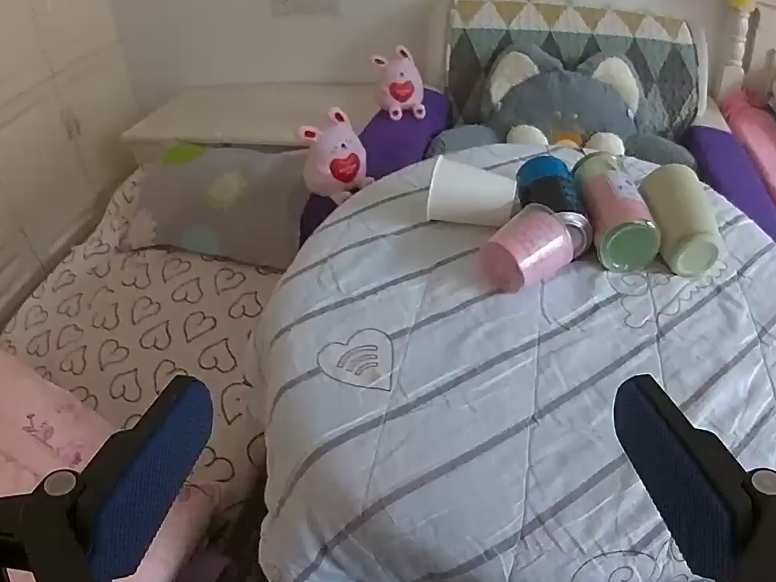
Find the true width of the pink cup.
About 89 millimetres

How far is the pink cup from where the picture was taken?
About 422 millimetres

